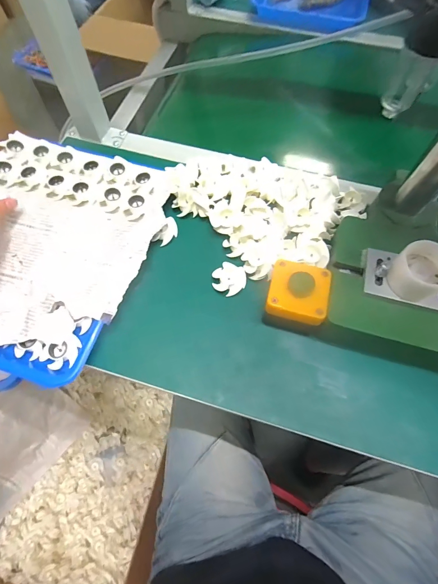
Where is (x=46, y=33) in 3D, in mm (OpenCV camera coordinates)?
(-216, -325, 400)

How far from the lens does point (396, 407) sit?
14.98 inches

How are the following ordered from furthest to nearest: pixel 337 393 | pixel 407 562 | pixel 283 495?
1. pixel 283 495
2. pixel 407 562
3. pixel 337 393

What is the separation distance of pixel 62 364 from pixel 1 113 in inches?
48.63

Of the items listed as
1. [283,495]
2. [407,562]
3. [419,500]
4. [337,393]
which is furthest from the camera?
[283,495]

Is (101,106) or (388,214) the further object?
(101,106)

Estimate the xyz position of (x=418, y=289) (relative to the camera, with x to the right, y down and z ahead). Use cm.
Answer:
(20.8, -0.3, 33.2)

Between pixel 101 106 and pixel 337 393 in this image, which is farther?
pixel 101 106

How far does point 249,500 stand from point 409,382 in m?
0.30

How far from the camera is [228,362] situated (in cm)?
39.4

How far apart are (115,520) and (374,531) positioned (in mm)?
611

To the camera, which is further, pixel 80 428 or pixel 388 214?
pixel 80 428

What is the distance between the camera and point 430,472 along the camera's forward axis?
35.2cm

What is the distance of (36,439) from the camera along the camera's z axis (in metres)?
0.80

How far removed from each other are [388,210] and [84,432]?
2.908ft

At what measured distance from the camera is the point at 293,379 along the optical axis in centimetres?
38.4

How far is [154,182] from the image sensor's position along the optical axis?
0.46 m

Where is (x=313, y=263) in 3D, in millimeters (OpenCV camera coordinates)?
(121, -37, 409)

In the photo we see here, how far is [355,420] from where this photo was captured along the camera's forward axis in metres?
0.37

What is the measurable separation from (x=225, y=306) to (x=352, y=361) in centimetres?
17.3

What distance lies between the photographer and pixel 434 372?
386mm

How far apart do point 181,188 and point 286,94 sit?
1.827ft

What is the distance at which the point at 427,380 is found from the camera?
386 mm
